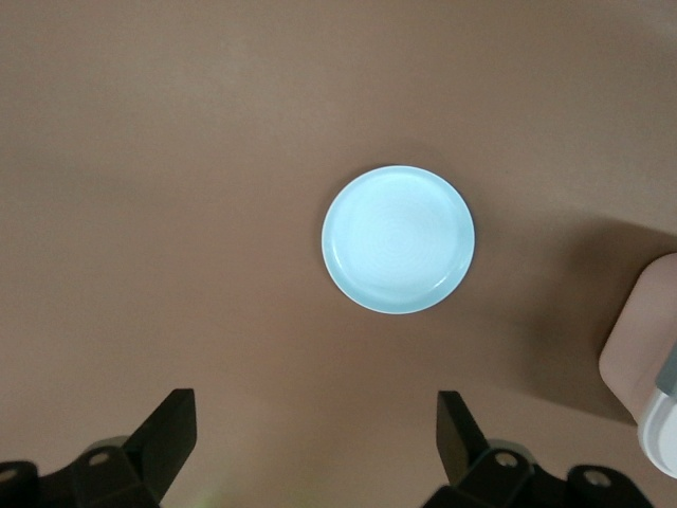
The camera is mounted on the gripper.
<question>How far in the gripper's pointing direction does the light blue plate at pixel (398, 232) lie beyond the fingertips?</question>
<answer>Approx. 35.6 centimeters.</answer>
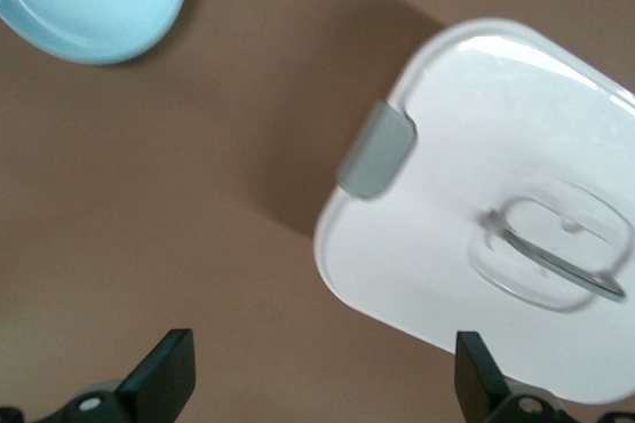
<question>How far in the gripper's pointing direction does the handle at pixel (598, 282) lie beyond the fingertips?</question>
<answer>Approx. 16.8 centimeters.</answer>
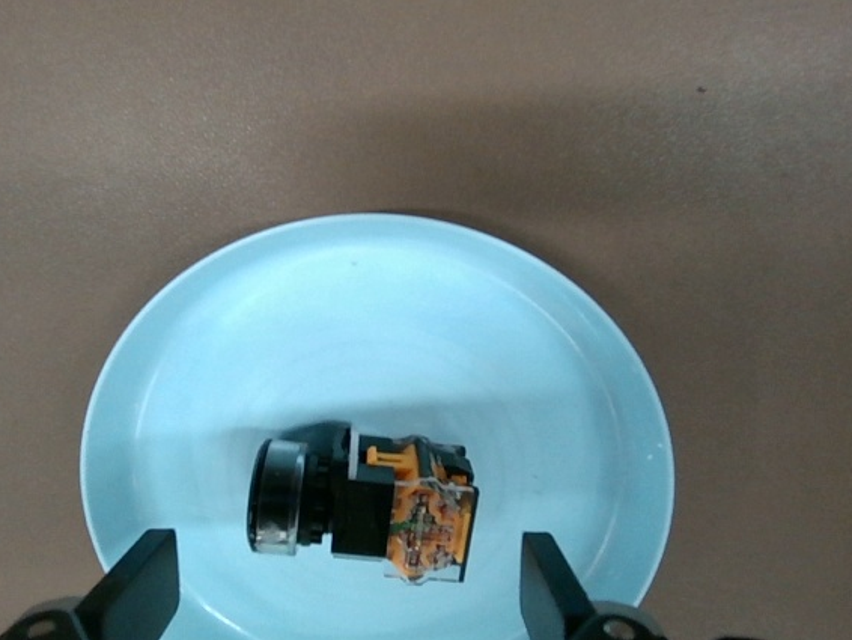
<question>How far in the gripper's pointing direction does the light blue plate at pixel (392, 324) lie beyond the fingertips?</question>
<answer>Approx. 1.9 centimeters.</answer>
